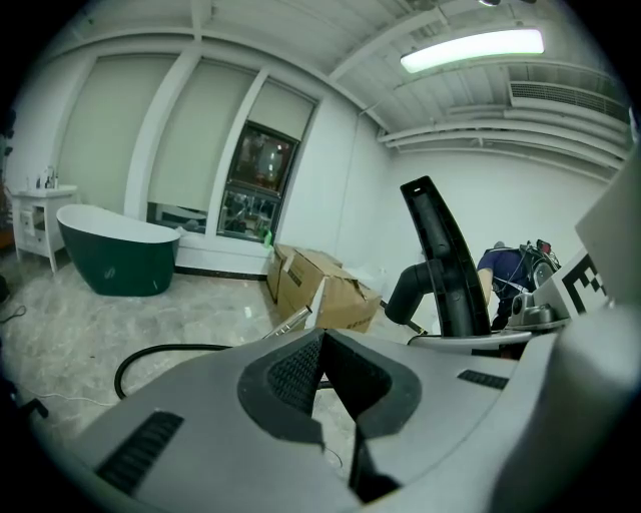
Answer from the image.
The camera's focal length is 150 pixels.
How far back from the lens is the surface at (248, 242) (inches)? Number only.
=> 73.4
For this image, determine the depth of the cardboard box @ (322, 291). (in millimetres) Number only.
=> 919
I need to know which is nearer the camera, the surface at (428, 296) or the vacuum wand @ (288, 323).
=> vacuum wand @ (288, 323)
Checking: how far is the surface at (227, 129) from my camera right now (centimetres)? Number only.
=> 124.2
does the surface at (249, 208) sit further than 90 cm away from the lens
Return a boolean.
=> True
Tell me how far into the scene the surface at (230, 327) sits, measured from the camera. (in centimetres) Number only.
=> 102.0
